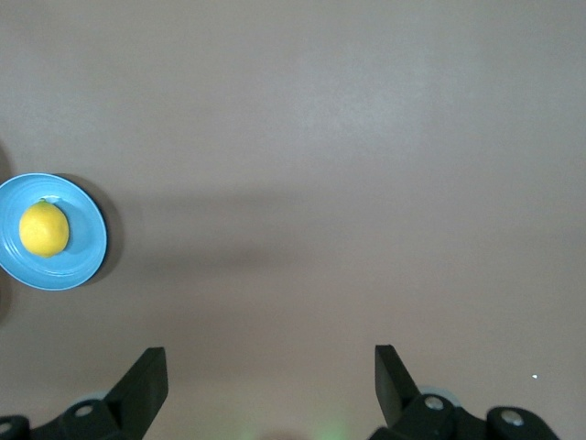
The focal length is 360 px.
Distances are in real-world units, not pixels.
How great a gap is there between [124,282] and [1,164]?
276 millimetres

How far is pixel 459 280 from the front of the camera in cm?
61.2

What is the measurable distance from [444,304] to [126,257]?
56.1cm

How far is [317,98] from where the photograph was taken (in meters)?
0.55

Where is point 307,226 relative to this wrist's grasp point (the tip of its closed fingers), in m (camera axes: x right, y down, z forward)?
(0.031, -0.051, 0.431)

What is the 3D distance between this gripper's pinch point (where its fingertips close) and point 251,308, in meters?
0.48

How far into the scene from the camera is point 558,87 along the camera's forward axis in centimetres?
54.3

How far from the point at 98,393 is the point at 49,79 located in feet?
1.84

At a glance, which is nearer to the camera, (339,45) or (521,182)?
(339,45)

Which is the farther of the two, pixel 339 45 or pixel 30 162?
pixel 30 162

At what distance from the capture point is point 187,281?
618 mm

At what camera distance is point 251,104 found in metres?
0.55

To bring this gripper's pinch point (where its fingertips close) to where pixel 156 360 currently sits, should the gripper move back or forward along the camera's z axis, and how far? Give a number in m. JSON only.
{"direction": "back", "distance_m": 0.027}

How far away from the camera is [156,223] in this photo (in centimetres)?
59.7

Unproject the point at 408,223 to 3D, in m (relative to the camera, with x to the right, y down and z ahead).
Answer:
(0.190, 0.003, 0.591)

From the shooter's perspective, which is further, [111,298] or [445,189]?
[111,298]

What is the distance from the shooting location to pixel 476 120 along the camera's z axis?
55.5 cm

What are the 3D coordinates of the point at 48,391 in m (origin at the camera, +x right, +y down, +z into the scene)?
(-0.470, 0.324, 0.668)

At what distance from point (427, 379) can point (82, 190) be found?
26.87 inches

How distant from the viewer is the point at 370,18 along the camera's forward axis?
52.7 cm

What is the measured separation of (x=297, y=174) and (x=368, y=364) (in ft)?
1.21

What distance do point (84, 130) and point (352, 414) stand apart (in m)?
0.69

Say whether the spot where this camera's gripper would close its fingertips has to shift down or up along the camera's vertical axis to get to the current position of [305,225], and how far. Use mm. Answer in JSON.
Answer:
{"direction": "up", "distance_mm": 52}

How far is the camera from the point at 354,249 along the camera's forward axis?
1.976 ft

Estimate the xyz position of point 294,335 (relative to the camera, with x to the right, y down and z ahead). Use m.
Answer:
(-0.001, 0.206, 0.638)
